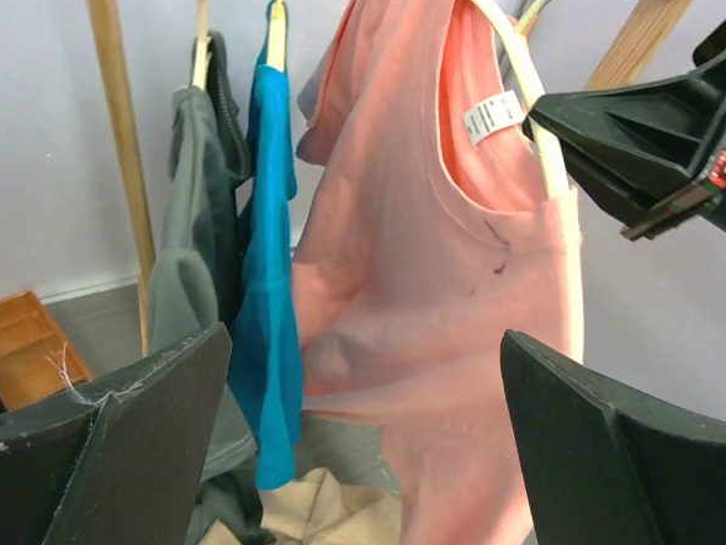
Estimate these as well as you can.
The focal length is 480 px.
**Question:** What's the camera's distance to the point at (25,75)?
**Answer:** 20.5 inches.

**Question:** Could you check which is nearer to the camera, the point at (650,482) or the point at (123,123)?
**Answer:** The point at (650,482).

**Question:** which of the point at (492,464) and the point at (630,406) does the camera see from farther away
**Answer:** The point at (492,464).

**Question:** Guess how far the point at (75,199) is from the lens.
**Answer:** 25.5 inches.

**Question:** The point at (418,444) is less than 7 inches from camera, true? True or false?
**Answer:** False.

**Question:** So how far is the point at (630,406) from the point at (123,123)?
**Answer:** 16.2 inches.

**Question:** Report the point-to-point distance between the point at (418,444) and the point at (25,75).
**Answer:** 21.7 inches.

